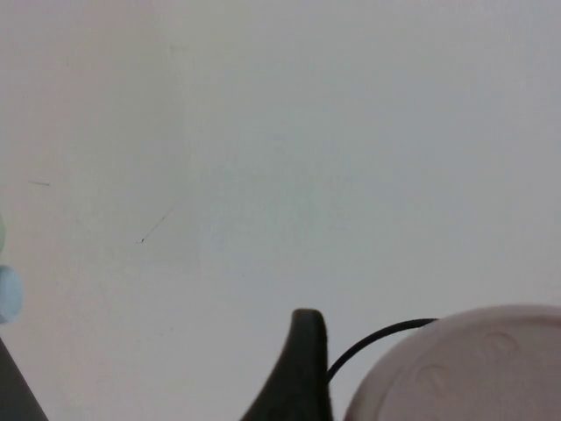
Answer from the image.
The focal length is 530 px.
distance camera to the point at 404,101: 0.570 meters.
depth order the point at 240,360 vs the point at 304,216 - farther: The point at 240,360.
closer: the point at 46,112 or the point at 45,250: The point at 46,112.
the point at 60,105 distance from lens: 0.607 meters.
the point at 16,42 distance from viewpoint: 0.562 meters.
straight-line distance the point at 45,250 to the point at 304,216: 0.356 meters.
